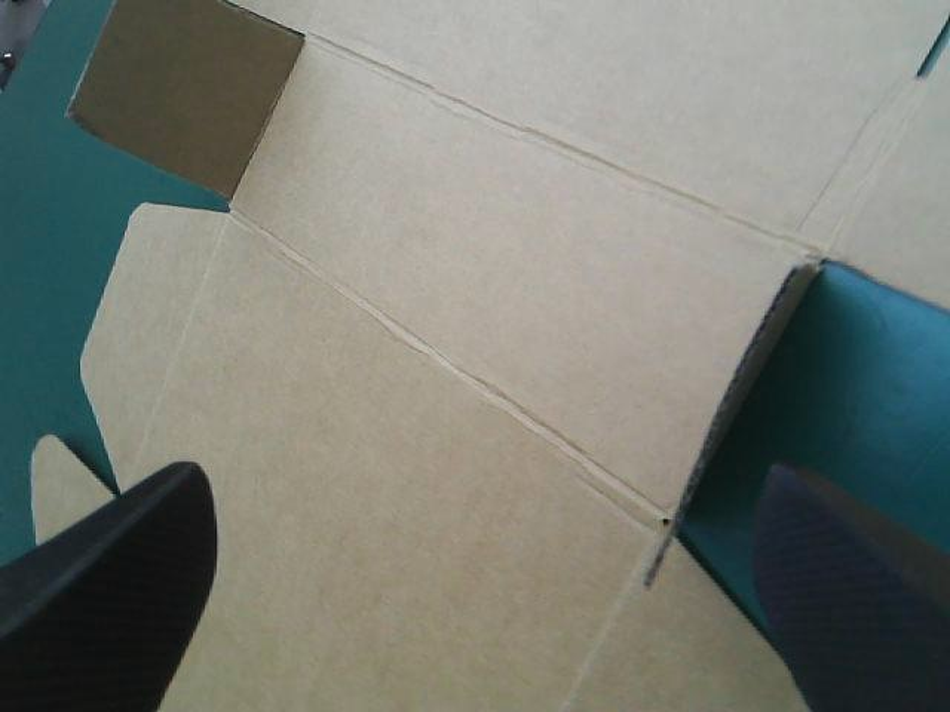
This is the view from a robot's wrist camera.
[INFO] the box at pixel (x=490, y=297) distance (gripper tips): 17.7 cm
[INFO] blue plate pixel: not in this picture
